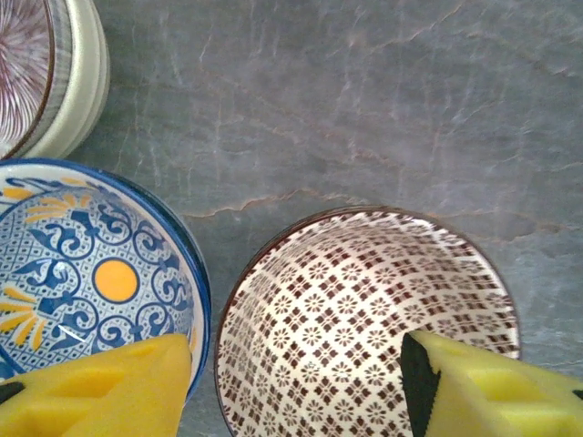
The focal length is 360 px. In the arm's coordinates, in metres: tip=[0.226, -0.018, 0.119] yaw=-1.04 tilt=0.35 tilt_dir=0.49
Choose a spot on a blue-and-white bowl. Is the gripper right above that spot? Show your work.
Blue-and-white bowl: pixel (82, 273)
Going straight down, the gripper lands at: (290, 276)
Offset right in the image ≈ -0.107 m
Offset up in the image ≈ -0.001 m
Image right, in the arm's axes = (cos(yaw), sin(yaw)) = (cos(-1.04), sin(-1.04)) = (0.506, -0.862)
Image up, in the arm's axes = (-sin(yaw), cos(yaw)) = (0.862, 0.506)
Move = offset right * image right + offset up * image up = -0.107 * (0.506, -0.862) + (-0.001) * (0.862, 0.506) = (-0.055, 0.092) m
Goal = tip + move = (0.226, -0.018) + (-0.055, 0.092) = (0.171, 0.074) m
Distance to move = sqrt((-0.055)^2 + 0.092^2) = 0.107 m
Lined up (within 0.02 m)? 0.107 >= 0.02, so no
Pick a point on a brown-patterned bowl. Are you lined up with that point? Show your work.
Brown-patterned bowl: pixel (365, 309)
Going straight down, the gripper lands at: (290, 276)
Offset right in the image ≈ 0.038 m
Offset up in the image ≈ -0.022 m
Image right, in the arm's axes = (cos(yaw), sin(yaw)) = (cos(-1.04), sin(-1.04)) = (0.506, -0.862)
Image up, in the arm's axes = (-sin(yaw), cos(yaw)) = (0.862, 0.506)
Move = offset right * image right + offset up * image up = 0.038 * (0.506, -0.862) + (-0.022) * (0.862, 0.506) = (0.000, -0.044) m
Goal = tip + move = (0.226, -0.018) + (0.000, -0.044) = (0.226, -0.062) m
Distance to move = sqrt(0.000^2 + (-0.044)^2) = 0.044 m
Lined up (within 0.02 m)? 0.044 >= 0.02, so no
